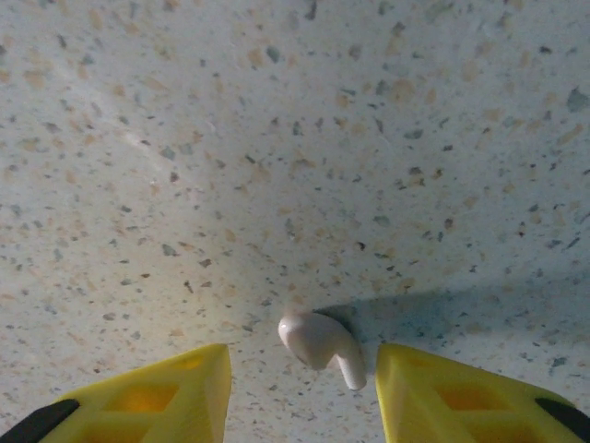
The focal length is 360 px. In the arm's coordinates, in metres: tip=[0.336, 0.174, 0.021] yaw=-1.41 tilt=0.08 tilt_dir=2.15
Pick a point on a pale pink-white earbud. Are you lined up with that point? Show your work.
Pale pink-white earbud: at (312, 336)
Going straight down, the gripper lands at: (302, 344)
Error right in the image: about 0.002 m
Error up in the image: about 0.003 m
Image right, in the arm's axes = (cos(yaw), sin(yaw)) = (cos(-1.41), sin(-1.41)) = (0.160, -0.987)
Image up, in the arm's axes = (-sin(yaw), cos(yaw)) = (0.987, 0.160)
Move = error right * image right + error up * image up = 0.002 * (0.160, -0.987) + 0.003 * (0.987, 0.160) = (0.003, -0.001) m
Goal = tip + move = (0.336, 0.174) + (0.003, -0.001) = (0.339, 0.173) m
Length of the move = sqrt(0.003^2 + (-0.001)^2) = 0.003 m
Lined up (within 0.02 m)? 0.003 < 0.02, so yes
